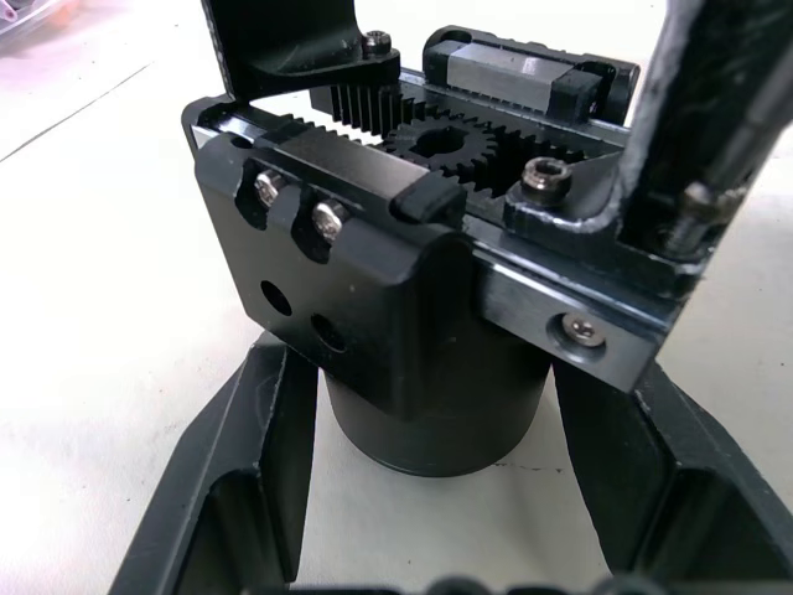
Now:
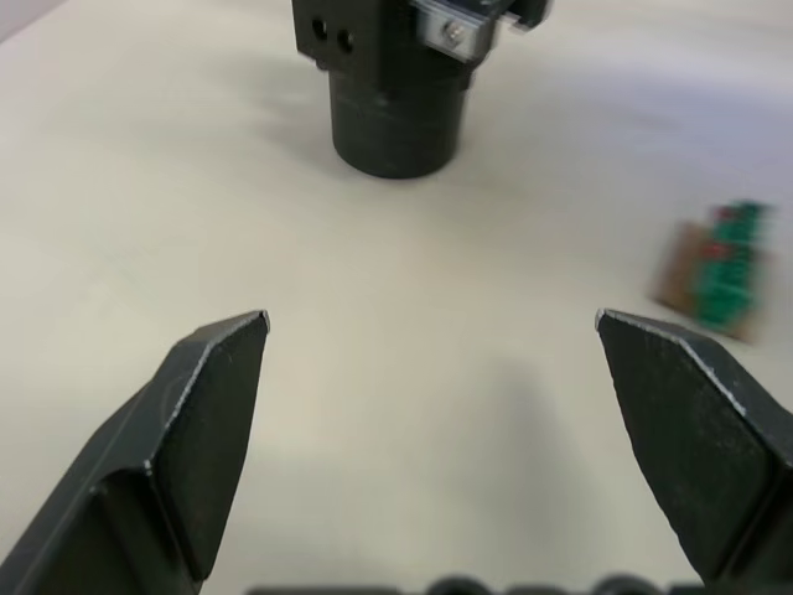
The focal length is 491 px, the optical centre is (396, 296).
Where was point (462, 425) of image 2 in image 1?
out of view
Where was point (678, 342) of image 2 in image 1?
on the gripper
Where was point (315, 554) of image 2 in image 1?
out of view
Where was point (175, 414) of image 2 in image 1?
on the gripper
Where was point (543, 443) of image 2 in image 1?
out of view
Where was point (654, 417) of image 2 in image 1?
on the gripper
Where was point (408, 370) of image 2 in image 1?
out of view
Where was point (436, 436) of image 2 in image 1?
out of view
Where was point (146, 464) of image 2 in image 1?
on the gripper
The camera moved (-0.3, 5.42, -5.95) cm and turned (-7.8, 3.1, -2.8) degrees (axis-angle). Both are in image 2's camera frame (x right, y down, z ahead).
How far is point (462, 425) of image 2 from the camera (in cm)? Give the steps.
Match in image 1: out of view, so can't triangulate
Depth ≈ 10.9 cm
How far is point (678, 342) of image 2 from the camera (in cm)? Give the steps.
Match in image 1: it moves with the camera, so can't triangulate
Depth ≈ 7.4 cm
